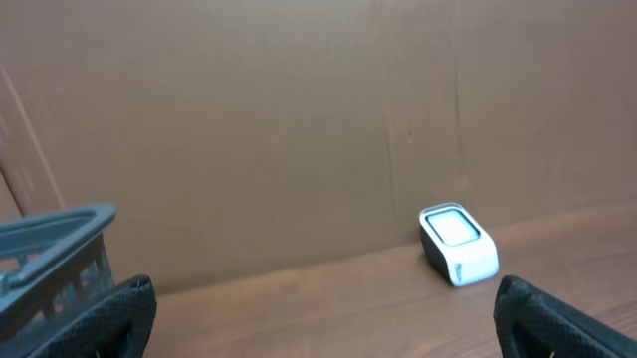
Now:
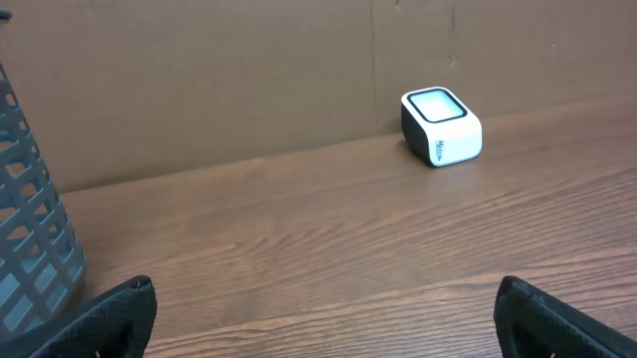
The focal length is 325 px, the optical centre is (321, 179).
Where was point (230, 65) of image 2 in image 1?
[266, 190]
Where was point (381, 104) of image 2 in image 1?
[400, 217]
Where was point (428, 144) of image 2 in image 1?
[447, 266]
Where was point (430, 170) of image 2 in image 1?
[452, 290]
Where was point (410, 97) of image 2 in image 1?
[428, 218]
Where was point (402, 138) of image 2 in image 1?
[422, 252]
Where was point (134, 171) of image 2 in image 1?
[176, 282]
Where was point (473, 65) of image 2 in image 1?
[482, 180]
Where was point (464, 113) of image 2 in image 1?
[478, 235]
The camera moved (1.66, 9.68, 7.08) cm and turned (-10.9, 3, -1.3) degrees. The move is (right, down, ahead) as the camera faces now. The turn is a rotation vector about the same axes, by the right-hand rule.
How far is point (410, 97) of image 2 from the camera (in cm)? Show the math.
Same point in image 1: (428, 218)
Lens distortion: small
Without the rotation = (428, 218) rotated by (10.9, -3, 1.3) degrees = (409, 158)
Parallax in y = 158 - 97 = 61 px
Pixels from centre = 158 - 179 = -21 px
Depth = (focal length * move down - pixels from centre * move ahead) / parallax = (325 * 9.68 - (-21) * 7.08) / 61 = (3146 - (-148.68)) / 61 = 3294.68 / 61 = 54.0 cm
